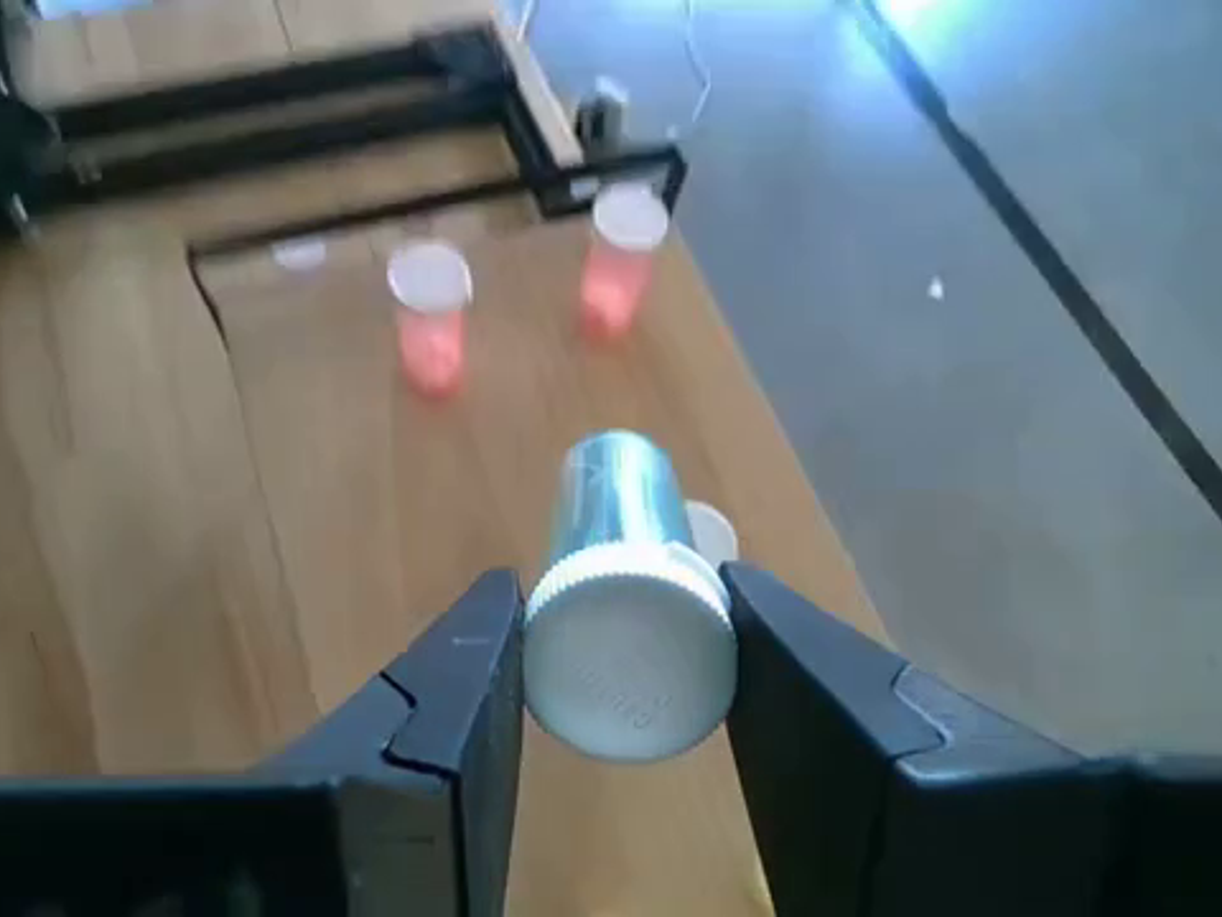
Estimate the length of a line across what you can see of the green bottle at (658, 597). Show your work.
True size ≈ 2.3 cm
Edges: (530, 597), (729, 597)
Apparent size = 729 − 530 = 199 px
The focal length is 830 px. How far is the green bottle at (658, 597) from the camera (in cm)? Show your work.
Depth = focal length × true size / apparent size = 830 × 2.3 / 199 = 9.6 cm
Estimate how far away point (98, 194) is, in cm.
52.0
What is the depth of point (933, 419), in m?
1.53
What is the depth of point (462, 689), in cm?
7.1
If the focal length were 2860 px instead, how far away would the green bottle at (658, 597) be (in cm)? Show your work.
Depth = focal length × true size / apparent size = 2860 × 2.3 / 199 = 33.1 cm
